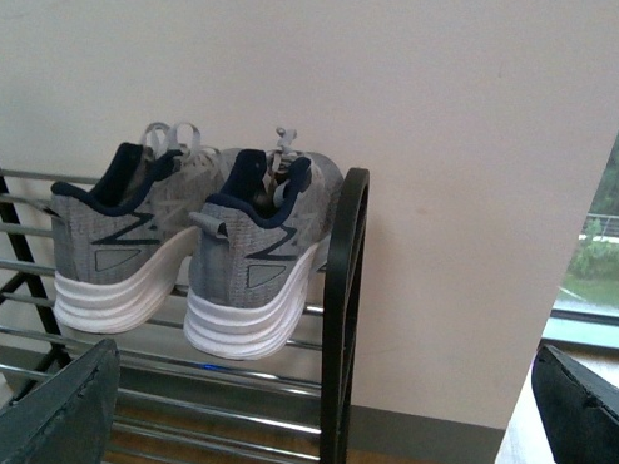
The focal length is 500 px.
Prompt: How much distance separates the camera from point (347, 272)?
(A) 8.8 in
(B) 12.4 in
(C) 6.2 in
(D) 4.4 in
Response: (B)

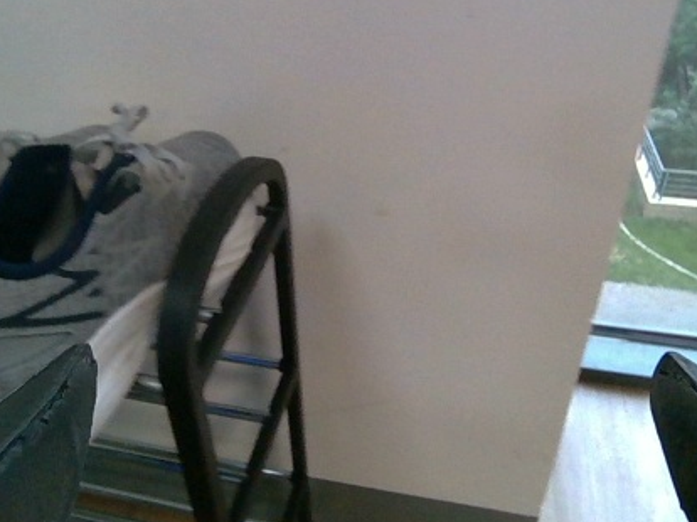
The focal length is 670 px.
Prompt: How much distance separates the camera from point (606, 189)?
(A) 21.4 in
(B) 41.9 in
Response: (A)

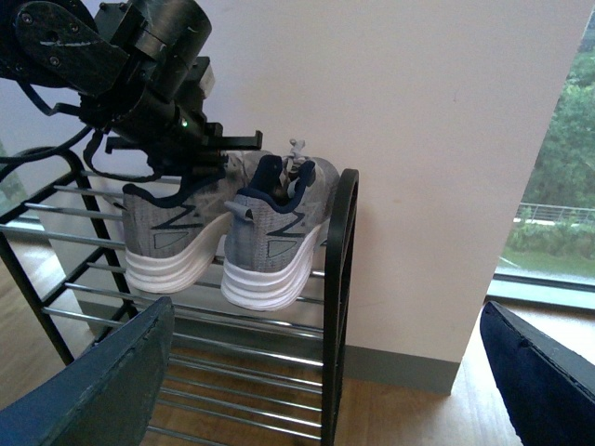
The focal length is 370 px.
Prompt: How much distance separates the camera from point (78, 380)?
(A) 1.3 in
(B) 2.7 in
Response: (B)

